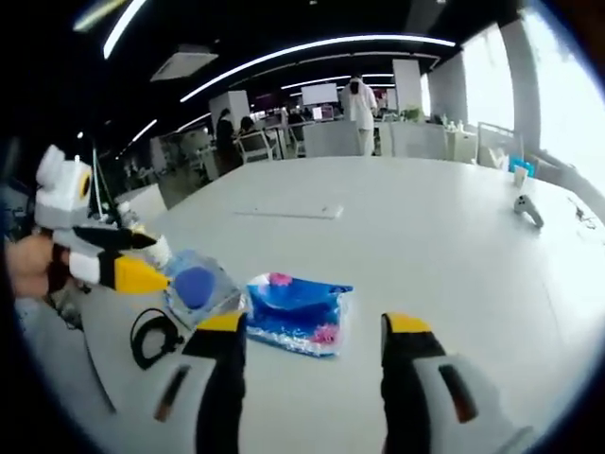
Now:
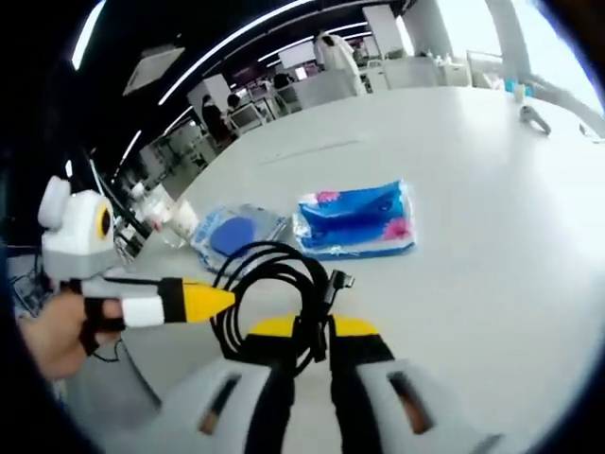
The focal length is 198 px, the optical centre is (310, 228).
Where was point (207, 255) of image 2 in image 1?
[169, 294]
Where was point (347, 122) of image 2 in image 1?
[335, 189]
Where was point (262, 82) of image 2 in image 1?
[279, 112]
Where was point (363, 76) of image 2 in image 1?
[376, 128]
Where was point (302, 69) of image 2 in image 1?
[319, 109]
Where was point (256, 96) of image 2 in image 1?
[269, 125]
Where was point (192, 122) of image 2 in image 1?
[206, 129]
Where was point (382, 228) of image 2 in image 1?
[314, 330]
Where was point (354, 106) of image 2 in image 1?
[349, 169]
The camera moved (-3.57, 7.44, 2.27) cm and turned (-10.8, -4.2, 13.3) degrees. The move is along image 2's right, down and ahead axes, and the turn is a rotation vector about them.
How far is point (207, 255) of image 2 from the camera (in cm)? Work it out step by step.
Match in image 1: (169, 294)
Lens distortion: too large to triangulate
Depth ≈ 30.6 cm
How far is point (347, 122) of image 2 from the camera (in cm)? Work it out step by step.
Match in image 1: (335, 189)
Lens distortion: too large to triangulate
Depth ≈ 53.0 cm
